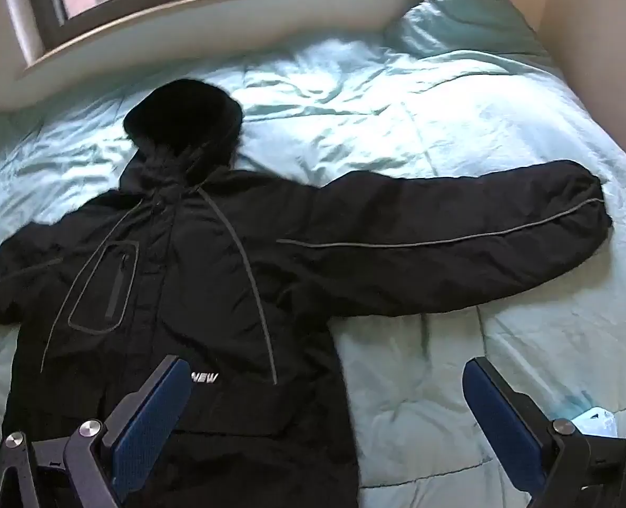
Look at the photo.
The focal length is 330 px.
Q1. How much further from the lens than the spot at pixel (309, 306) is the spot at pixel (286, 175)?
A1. The spot at pixel (286, 175) is farther by 16.8 cm.

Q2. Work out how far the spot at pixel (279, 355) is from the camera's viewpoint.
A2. Looks like 37.0 cm.

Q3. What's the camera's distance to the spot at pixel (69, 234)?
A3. 48.5 cm, roughly.

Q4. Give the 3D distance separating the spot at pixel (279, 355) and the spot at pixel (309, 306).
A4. Looks like 6.9 cm.

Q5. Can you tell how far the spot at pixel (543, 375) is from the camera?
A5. Depth: 29.9 cm.

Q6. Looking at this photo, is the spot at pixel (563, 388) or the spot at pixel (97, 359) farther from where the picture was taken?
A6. the spot at pixel (97, 359)

